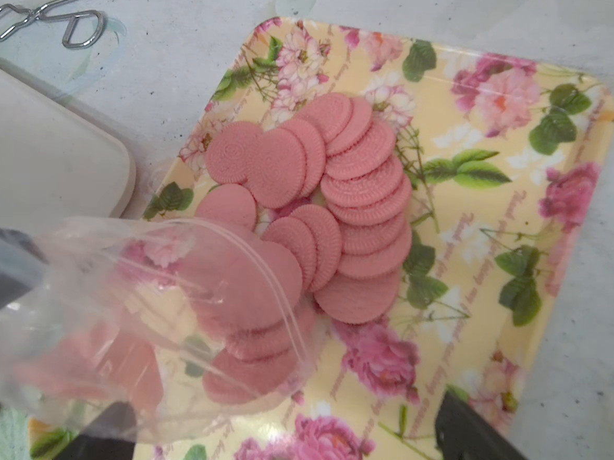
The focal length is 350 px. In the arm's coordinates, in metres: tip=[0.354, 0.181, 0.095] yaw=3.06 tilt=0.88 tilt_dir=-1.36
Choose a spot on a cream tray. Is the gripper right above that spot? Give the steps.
Cream tray: at (13, 149)
Spot straight below the gripper: (344, 393)
Error right in the picture ≈ -0.288 m
Error up in the picture ≈ 0.175 m
Picture right, in the arm's axes = (cos(yaw), sin(yaw)) = (cos(3.06), sin(3.06)) = (-0.997, 0.082)
Picture up, in the arm's axes = (-sin(yaw), cos(yaw)) = (-0.082, -0.997)
Move = error right × picture right + error up × picture up = -0.288 × (-0.997, 0.082) + 0.175 × (-0.082, -0.997) = (0.273, -0.198) m
New position = tip + move = (0.354, 0.181) + (0.273, -0.198) = (0.627, -0.017) m
Length of the move = √(0.273² + (-0.198)²) = 0.337 m
Lined up (within 0.02 m)? 0.337 ≥ 0.02, so no
